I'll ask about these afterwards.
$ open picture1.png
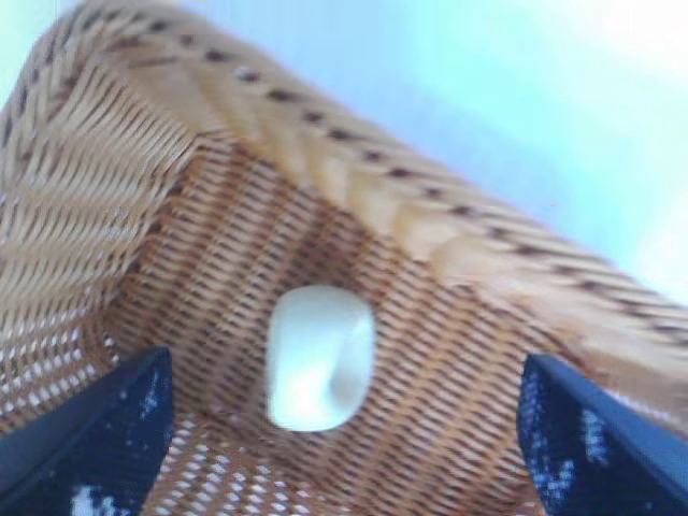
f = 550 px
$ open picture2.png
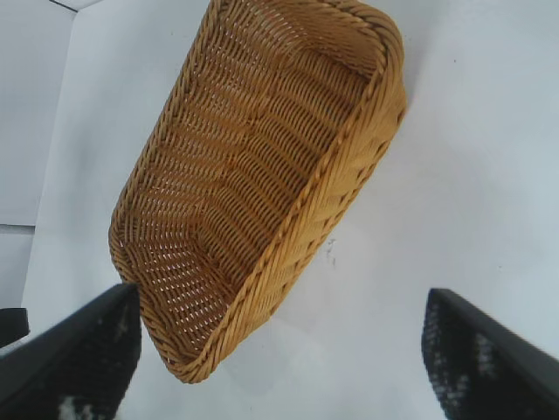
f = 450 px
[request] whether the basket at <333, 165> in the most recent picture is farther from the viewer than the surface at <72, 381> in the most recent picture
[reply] Yes.
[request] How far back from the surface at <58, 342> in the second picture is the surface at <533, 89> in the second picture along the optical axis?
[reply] Around 0.194 meters, I think.
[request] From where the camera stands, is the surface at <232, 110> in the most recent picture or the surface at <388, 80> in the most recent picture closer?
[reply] Should be the surface at <388, 80> in the most recent picture.
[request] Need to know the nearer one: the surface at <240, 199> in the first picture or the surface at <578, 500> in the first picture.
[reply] Pretty sure it's the surface at <578, 500> in the first picture.
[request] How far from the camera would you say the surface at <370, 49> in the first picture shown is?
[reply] It's roughly 0.280 meters from the lens.
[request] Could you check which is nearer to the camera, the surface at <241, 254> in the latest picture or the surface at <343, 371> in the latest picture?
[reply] That's the surface at <343, 371> in the latest picture.
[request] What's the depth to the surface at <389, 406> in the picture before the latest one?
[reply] Somewhere near 0.297 meters.
